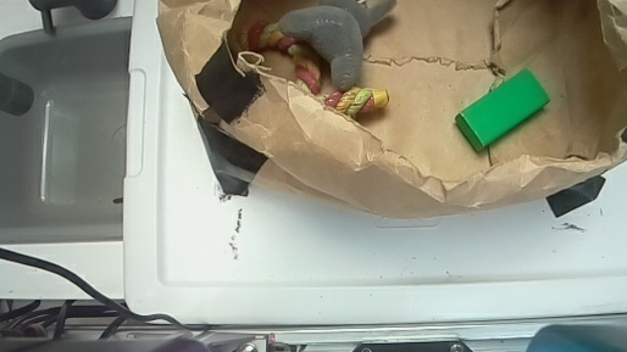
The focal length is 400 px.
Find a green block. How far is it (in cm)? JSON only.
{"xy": [517, 99], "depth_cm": 27.0}
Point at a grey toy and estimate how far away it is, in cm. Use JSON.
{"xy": [336, 26], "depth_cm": 24.5}
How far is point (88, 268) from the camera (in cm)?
28.7
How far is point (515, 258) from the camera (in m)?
0.278
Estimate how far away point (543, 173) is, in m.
0.159
